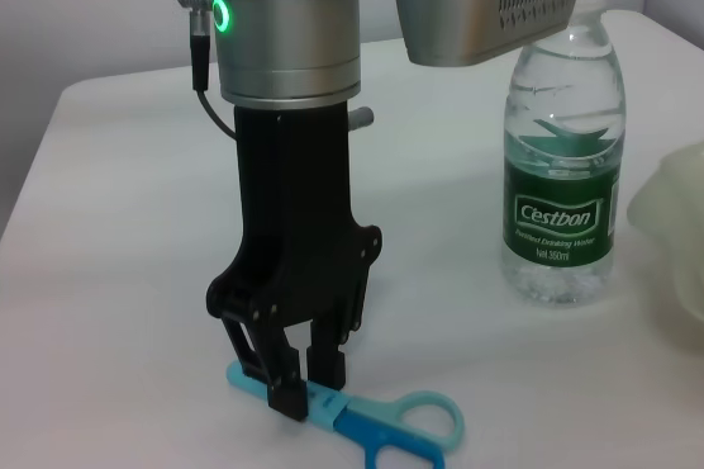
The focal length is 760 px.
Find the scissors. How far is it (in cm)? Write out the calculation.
Position in the image: (393, 429)
Edges: (311, 422), (462, 435)
Size in the image = sqrt((462 - 311)^2 + (435 - 422)^2) = 152 px
Real size: about 6.9 cm
Depth = focal length * real size / size in the image = 760 * 6.9 / 152 = 34.5 cm
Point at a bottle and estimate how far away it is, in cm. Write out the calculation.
Position in the image: (560, 166)
Edges: (504, 131), (624, 134)
Size in the image = sqrt((624 - 504)^2 + (134 - 131)^2) = 120 px
Real size: about 5.8 cm
Depth = focal length * real size / size in the image = 760 * 5.8 / 120 = 36.7 cm
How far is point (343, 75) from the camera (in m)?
0.29
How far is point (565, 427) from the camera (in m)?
0.35
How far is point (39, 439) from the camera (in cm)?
36.2
